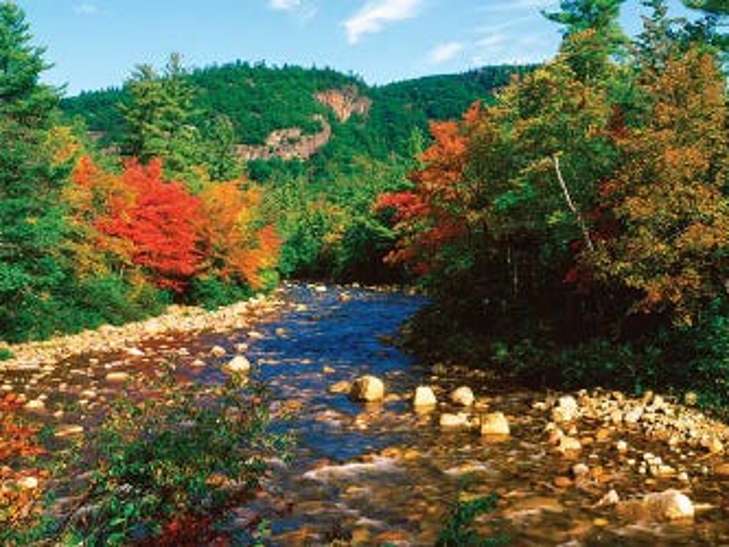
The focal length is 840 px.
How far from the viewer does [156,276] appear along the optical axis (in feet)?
138

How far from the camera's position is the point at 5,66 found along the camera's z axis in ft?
154

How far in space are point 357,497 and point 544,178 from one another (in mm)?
11551

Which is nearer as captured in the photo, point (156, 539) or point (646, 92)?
point (156, 539)

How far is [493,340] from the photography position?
2776cm

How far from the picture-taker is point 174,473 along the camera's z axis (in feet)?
25.3

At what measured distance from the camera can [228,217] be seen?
43724mm

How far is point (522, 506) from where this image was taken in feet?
44.5

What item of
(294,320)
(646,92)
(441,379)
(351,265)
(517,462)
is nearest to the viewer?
(517,462)

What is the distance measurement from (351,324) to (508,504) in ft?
80.7

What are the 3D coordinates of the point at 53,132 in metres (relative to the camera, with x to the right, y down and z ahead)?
(-14.38, -6.75, 44.04)

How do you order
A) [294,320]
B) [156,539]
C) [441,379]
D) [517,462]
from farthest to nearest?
1. [294,320]
2. [441,379]
3. [517,462]
4. [156,539]

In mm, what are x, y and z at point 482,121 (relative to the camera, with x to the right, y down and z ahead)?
(3849, -4946, 27000)

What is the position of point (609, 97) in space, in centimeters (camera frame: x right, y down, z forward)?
(788, -573, 2613)

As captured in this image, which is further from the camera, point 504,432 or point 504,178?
point 504,178

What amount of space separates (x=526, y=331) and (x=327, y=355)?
23.1ft

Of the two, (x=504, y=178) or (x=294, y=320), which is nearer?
(x=504, y=178)

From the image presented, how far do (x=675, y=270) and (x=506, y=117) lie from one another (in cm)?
979

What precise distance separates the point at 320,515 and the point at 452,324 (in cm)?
1764

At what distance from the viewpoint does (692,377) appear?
63.3ft

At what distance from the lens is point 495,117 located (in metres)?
26.8

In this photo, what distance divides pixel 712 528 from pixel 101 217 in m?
30.2

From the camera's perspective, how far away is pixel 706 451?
15796mm
